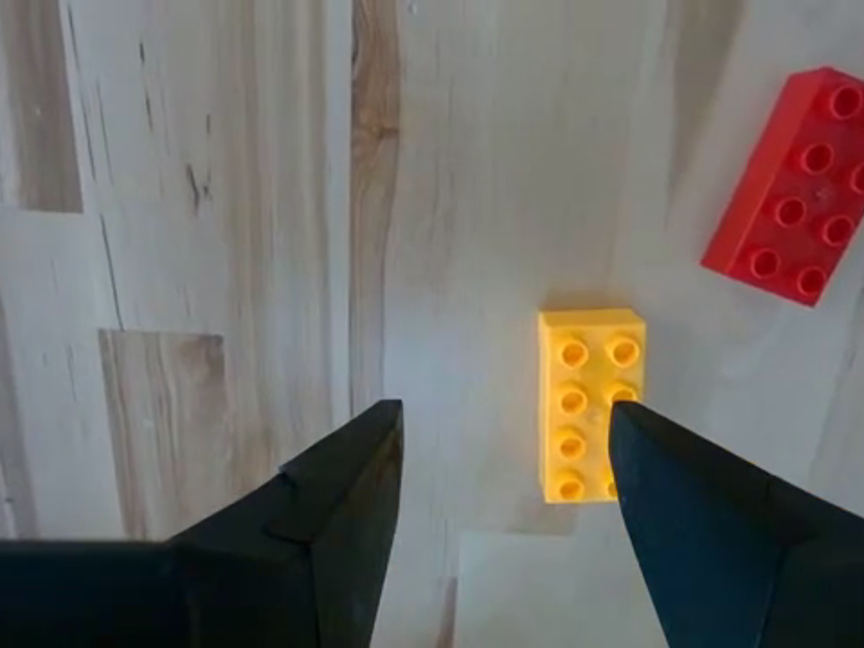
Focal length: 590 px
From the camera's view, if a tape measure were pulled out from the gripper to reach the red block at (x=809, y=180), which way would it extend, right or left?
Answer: right
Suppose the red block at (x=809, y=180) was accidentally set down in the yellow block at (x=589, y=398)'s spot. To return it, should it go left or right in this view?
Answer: right
